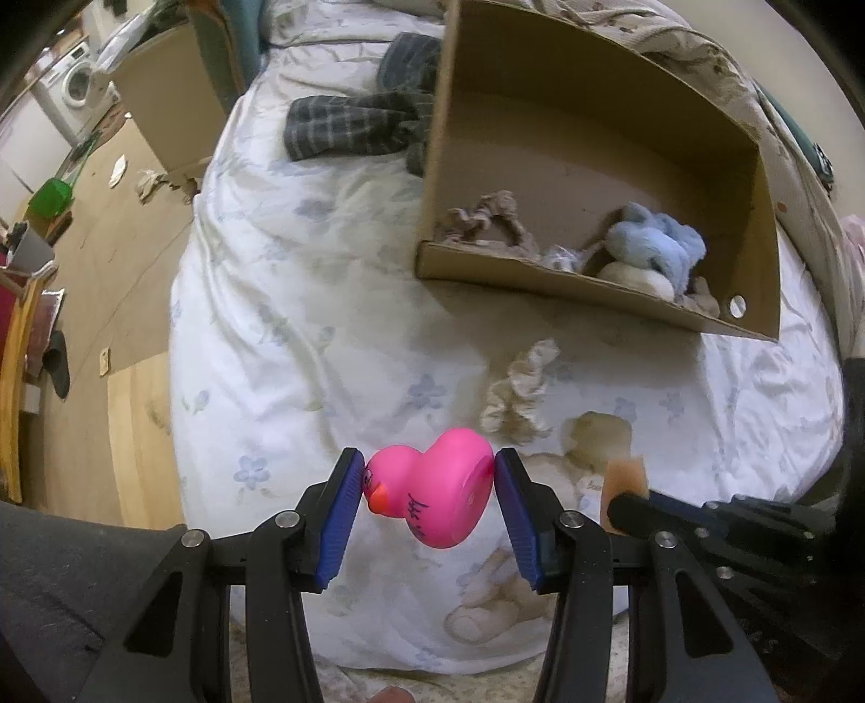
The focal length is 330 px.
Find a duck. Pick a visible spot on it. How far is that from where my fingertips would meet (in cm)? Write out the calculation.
Where the fingertips would meet: pixel (428, 454), depth ≈ 13.1 cm
Duck: pixel (433, 493), depth ≈ 9.5 cm
Ahead = object depth − fingertip depth = 9.5 − 13.1 = -3.6 cm
Right of the fingertips ≈ 0.2 cm
Down from the fingertips ≈ 0.3 cm
Straight-line distance = √(ahead² + right² + down²) = √((-3.6)² + 0.2² + 0.3²) = 3.6 cm
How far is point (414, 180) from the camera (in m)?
0.24
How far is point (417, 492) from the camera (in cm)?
9.7
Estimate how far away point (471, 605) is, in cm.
16.6
